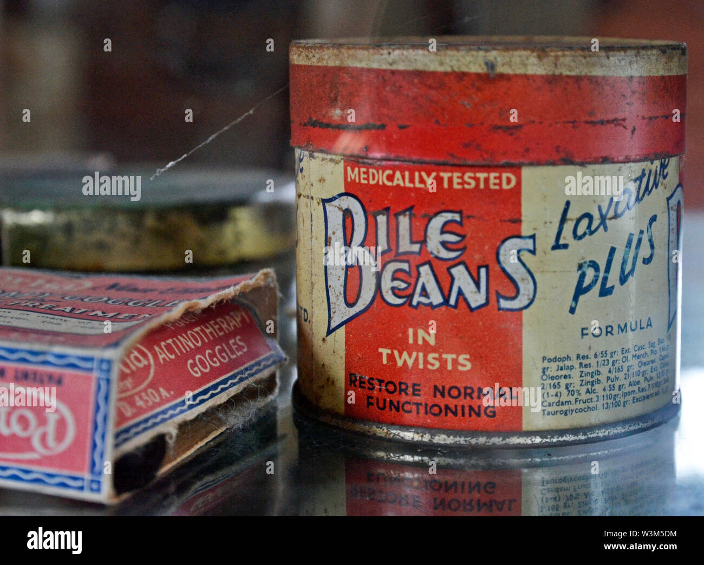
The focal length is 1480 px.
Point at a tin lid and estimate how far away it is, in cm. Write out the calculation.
Pixel: (490, 98)
Edge pixels: (293, 96), (684, 101)
Size in the image = √((684 − 293)² + (101 − 96)²) = 391 px
Real size ≈ 7.9 cm
Distance = focal length × real size ÷ size in the image = 1480 × 7.9 ÷ 391 = 29.9 cm
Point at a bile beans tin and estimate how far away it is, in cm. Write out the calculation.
Pixel: (490, 237)
Edge pixels: (478, 37), (501, 443)
Size in the image = √((501 − 478)² + (443 − 37)²) = 407 px
Real size ≈ 8.3 cm
Distance = focal length × real size ÷ size in the image = 1480 × 8.3 ÷ 407 = 30.2 cm
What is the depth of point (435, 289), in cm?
30.3
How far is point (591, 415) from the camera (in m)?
0.309
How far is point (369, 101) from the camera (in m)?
0.303
